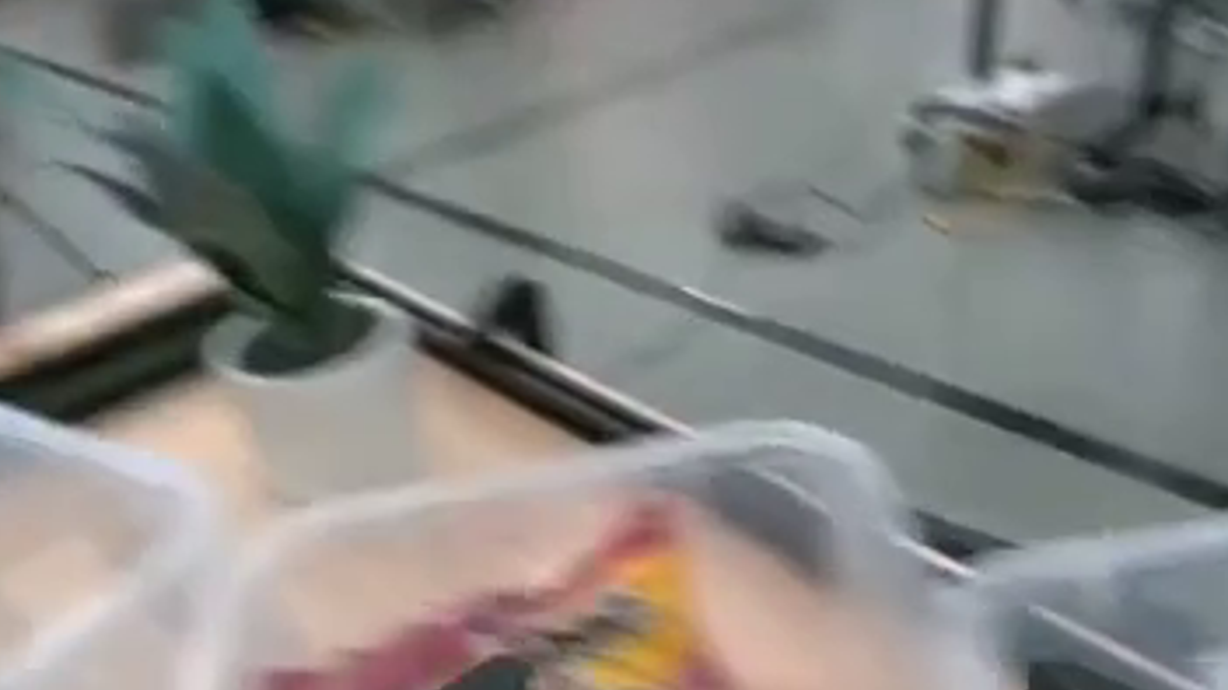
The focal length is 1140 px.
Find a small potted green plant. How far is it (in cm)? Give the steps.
Pixel: (250, 187)
Endpoints: (172, 33), (411, 412)
Apparent size = √((411 − 172)² + (412 − 33)²) = 448 px
Real size ≈ 20.7 cm
Distance from the camera = focal length × real size / apparent size = 1140 × 20.7 / 448 = 52.7 cm
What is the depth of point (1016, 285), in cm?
265.8
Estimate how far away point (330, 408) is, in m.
0.563
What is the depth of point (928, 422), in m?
2.220
